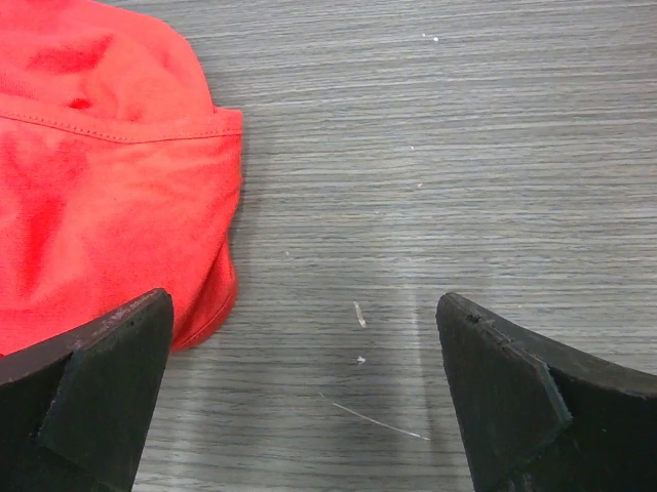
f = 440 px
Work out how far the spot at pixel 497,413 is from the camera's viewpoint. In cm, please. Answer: 10 cm
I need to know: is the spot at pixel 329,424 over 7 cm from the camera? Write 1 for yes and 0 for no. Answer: 1
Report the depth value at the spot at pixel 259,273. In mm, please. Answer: 188 mm
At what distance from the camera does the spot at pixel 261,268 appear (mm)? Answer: 189 mm
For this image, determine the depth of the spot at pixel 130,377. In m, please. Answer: 0.11 m
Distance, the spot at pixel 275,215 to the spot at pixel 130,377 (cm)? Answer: 10 cm
